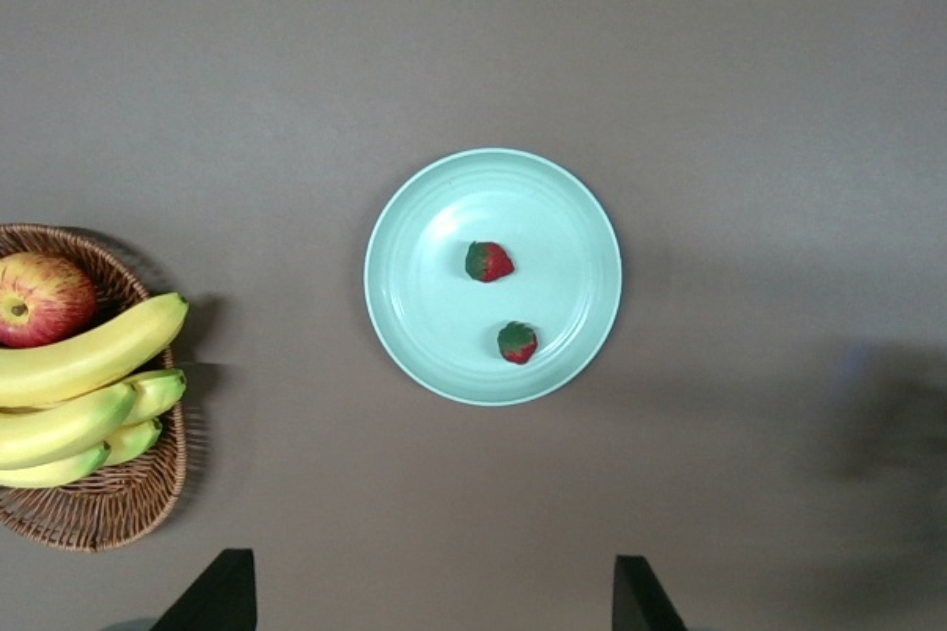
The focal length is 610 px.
In this picture, how far from the camera is the pale mint-green plate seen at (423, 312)? Reply in plain English.

The pale mint-green plate appears at a camera distance of 49.5 centimeters.

How far is the red-yellow apple in front of your fingers, counting only the direction they point? Reply in plain English.

The forward distance from the fingertips along the tool axis to the red-yellow apple is 27.9 centimeters.

With depth held fixed, what translation aligns the gripper with the pale mint-green plate? Reply in plain English.

Depth aside, aligning with the pale mint-green plate needs a move of 3.1 centimeters left and 7.1 centimeters up.

Could you work out how far sideways the hand must move to line up with the red-yellow apple? Reply in plain English.

With respect to the gripper tips, the lateral displacement of the red-yellow apple is 30.7 centimeters left.

